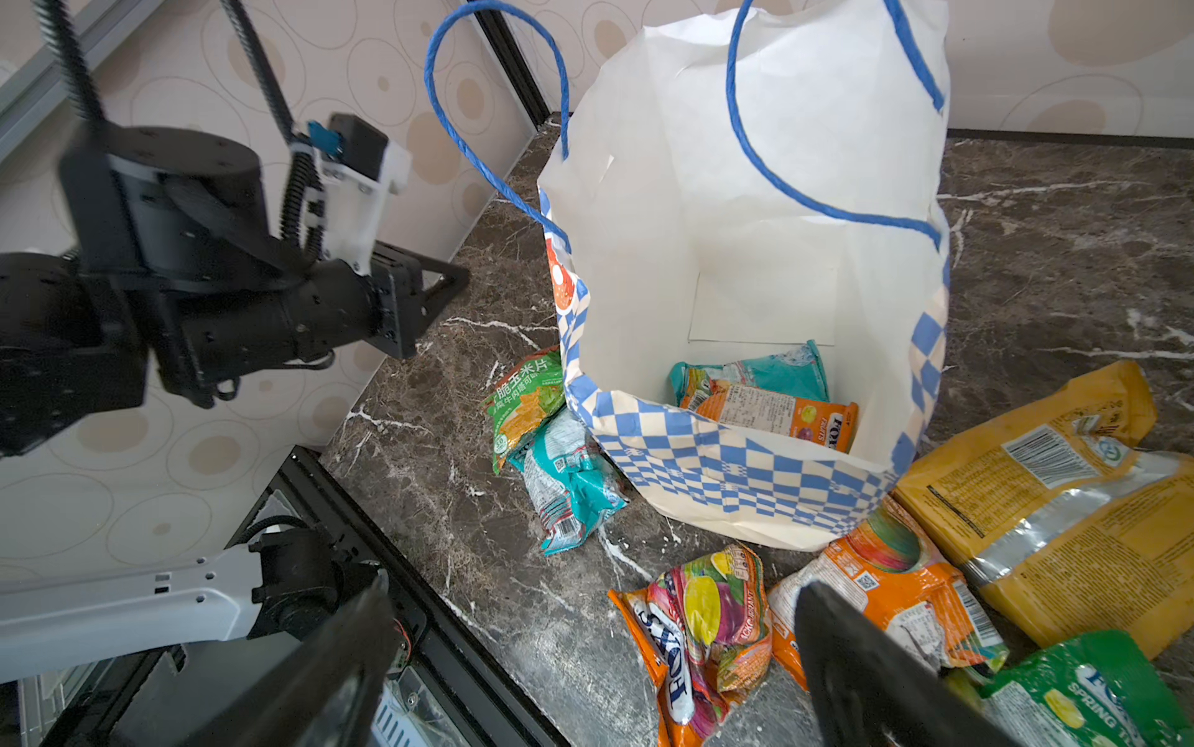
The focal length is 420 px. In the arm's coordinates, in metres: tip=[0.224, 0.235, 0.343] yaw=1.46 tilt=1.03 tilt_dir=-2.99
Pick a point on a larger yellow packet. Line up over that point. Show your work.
Larger yellow packet: at (1066, 491)
Spot straight below the gripper: (736, 620)
Error right in the image ≈ 0.232 m
Error up in the image ≈ 0.076 m
Image right, in the arm's axes = (cos(yaw), sin(yaw)) = (cos(1.46), sin(1.46)) = (0.111, 0.994)
Image up, in the arm's axes = (-sin(yaw), cos(yaw)) = (-0.994, 0.111)
Move = error right * image right + error up * image up = 0.232 * (0.111, 0.994) + 0.076 * (-0.994, 0.111) = (-0.050, 0.239) m
Goal = tip + move = (0.224, 0.235) + (-0.050, 0.239) = (0.174, 0.474) m
Length of the move = sqrt((-0.050)^2 + 0.239^2) = 0.244 m
Lined up before moving (within 0.02 m)? 0.244 >= 0.02, so no
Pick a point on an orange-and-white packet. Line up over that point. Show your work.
Orange-and-white packet: at (898, 574)
Spot straight below the gripper: (736, 620)
Error right in the image ≈ 0.114 m
Error up in the image ≈ 0.027 m
Image right, in the arm's axes = (cos(yaw), sin(yaw)) = (cos(1.46), sin(1.46)) = (0.111, 0.994)
Image up, in the arm's axes = (-sin(yaw), cos(yaw)) = (-0.994, 0.111)
Move = error right * image right + error up * image up = 0.114 * (0.111, 0.994) + 0.027 * (-0.994, 0.111) = (-0.014, 0.116) m
Goal = tip + move = (0.224, 0.235) + (-0.014, 0.116) = (0.210, 0.351) m
Length of the move = sqrt((-0.014)^2 + 0.116^2) = 0.117 m
Lined up before moving (within 0.02 m)? 0.117 >= 0.02, so no
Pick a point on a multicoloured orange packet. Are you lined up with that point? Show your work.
Multicoloured orange packet: at (698, 620)
Spot straight below the gripper: (736, 620)
Error right in the image ≈ -0.027 m
Error up in the image ≈ -0.001 m
Image right, in the arm's axes = (cos(yaw), sin(yaw)) = (cos(1.46), sin(1.46)) = (0.111, 0.994)
Image up, in the arm's axes = (-sin(yaw), cos(yaw)) = (-0.994, 0.111)
Move = error right * image right + error up * image up = -0.027 * (0.111, 0.994) + (-0.001) * (-0.994, 0.111) = (-0.002, -0.027) m
Goal = tip + move = (0.224, 0.235) + (-0.002, -0.027) = (0.222, 0.208) m
Length of the move = sqrt((-0.002)^2 + (-0.027)^2) = 0.027 m
Lined up (within 0.02 m)? 0.027 >= 0.02, so no
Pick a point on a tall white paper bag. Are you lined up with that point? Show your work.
Tall white paper bag: at (744, 193)
Spot straight below the gripper: (736, 620)
Error right in the image ≈ 0.063 m
Error up in the image ≈ 0.326 m
Image right, in the arm's axes = (cos(yaw), sin(yaw)) = (cos(1.46), sin(1.46)) = (0.111, 0.994)
Image up, in the arm's axes = (-sin(yaw), cos(yaw)) = (-0.994, 0.111)
Move = error right * image right + error up * image up = 0.063 * (0.111, 0.994) + 0.326 * (-0.994, 0.111) = (-0.317, 0.099) m
Goal = tip + move = (0.224, 0.235) + (-0.317, 0.099) = (-0.093, 0.334) m
Length of the move = sqrt((-0.317)^2 + 0.099^2) = 0.332 m
Lined up (within 0.02 m)? 0.332 >= 0.02, so no
